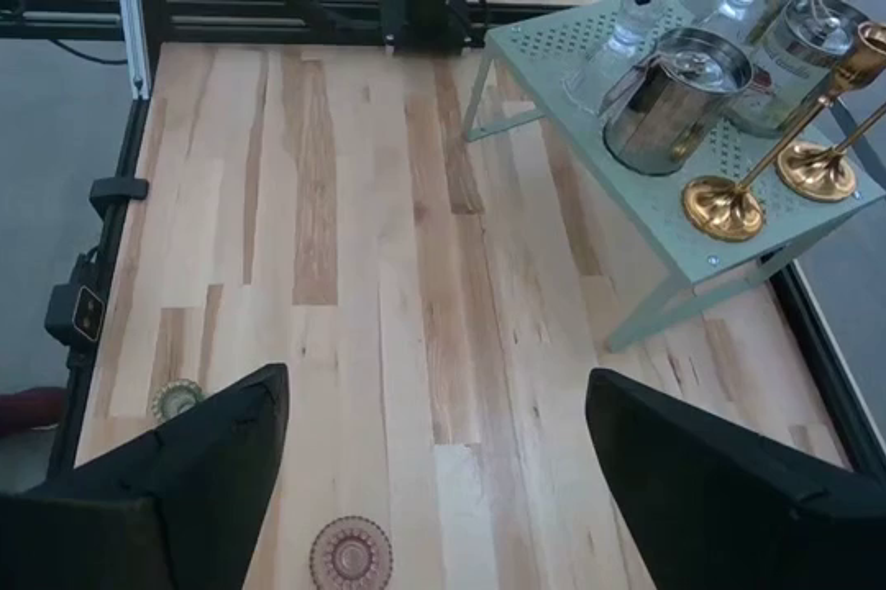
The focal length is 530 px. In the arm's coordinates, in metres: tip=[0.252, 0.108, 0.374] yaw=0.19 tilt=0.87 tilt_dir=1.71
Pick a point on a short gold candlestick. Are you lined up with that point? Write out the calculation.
Short gold candlestick: pixel (722, 207)
Where the gripper would land if lowered vertically: (377, 545)
Gap right in the image ≈ 0.275 m
Gap up in the image ≈ 0.242 m
Image right, in the arm's axes = (cos(yaw), sin(yaw)) = (cos(0.19), sin(0.19)) = (0.982, 0.189)
Image up, in the arm's axes = (-sin(yaw), cos(yaw)) = (-0.189, 0.982)
Move = gap right × image right + gap up × image up = 0.275 × (0.982, 0.189) + 0.242 × (-0.189, 0.982) = (0.224, 0.290) m
New position = tip + move = (0.252, 0.108) + (0.224, 0.290) = (0.476, 0.398) m
Distance to move = √(0.224² + 0.290²) = 0.366 m
Lined up (within 0.02 m)? 0.366 ≥ 0.02, so no
